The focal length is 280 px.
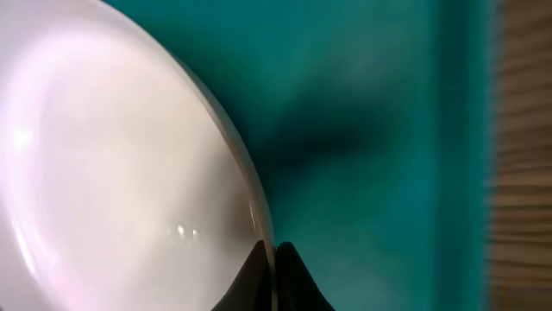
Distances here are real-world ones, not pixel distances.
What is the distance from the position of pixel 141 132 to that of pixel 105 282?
9.4cm

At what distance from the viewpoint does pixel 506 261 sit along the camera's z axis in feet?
0.441

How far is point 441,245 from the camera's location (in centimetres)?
13.6

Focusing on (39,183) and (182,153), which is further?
(39,183)

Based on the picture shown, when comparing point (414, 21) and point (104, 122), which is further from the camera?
point (104, 122)

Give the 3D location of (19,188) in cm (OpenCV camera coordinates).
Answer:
(-15.6, 2.1, 17.0)

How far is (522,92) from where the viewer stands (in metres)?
0.124

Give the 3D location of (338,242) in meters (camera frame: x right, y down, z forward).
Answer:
(0.034, 0.046, 0.146)

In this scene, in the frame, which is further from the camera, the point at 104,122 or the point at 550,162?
the point at 104,122

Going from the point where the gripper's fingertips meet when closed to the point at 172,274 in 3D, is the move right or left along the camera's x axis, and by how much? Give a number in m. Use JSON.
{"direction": "left", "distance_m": 0.054}

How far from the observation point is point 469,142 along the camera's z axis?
0.127m

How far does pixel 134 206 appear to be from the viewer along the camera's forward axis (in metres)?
0.153

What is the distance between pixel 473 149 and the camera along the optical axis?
0.129 metres

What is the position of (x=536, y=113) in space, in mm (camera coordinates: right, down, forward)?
(117, -18, 124)

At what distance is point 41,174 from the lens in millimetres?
166

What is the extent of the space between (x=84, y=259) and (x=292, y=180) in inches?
5.31

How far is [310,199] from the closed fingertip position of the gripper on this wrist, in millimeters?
57

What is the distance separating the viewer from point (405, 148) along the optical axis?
0.131 meters

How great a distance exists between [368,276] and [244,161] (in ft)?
0.287

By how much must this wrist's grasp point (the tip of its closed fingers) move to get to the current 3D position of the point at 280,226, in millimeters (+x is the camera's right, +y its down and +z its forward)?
(4, 4, 57)

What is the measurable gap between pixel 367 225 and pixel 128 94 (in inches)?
5.54

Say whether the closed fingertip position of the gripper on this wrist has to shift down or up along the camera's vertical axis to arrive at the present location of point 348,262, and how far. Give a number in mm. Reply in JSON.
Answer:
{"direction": "down", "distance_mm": 22}

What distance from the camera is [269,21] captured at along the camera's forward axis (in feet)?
0.454
